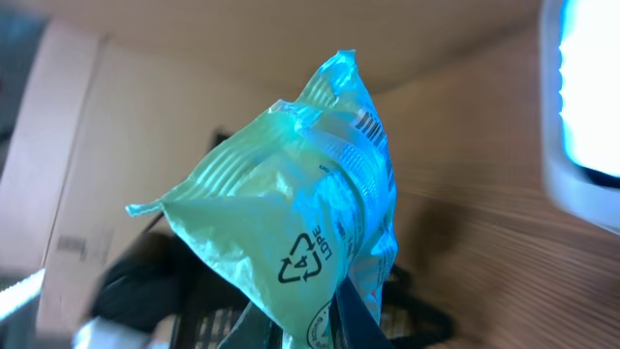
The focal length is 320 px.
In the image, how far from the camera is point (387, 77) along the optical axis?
0.476 m

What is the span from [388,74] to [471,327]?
34.5 centimetres

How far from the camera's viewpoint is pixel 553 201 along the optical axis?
204 mm

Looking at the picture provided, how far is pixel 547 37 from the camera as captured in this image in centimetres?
23.4

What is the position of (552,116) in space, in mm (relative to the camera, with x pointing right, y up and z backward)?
(168, 38, -212)

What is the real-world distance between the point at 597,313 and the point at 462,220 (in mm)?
121

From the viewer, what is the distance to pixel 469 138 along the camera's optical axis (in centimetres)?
29.6

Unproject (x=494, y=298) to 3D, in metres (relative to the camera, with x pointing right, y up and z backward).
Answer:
(0.141, -0.094, -0.234)

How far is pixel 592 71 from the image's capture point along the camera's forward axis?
7.58 inches

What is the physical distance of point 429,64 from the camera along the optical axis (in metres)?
0.388

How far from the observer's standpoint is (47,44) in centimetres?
82.7

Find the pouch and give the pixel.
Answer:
(281, 222)

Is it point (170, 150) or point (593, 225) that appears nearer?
point (593, 225)

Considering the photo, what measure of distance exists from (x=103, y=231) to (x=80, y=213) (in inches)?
3.07

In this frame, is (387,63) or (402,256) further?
(387,63)

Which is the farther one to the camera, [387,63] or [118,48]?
[118,48]

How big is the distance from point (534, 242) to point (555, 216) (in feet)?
0.075

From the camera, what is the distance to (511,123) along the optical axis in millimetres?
252
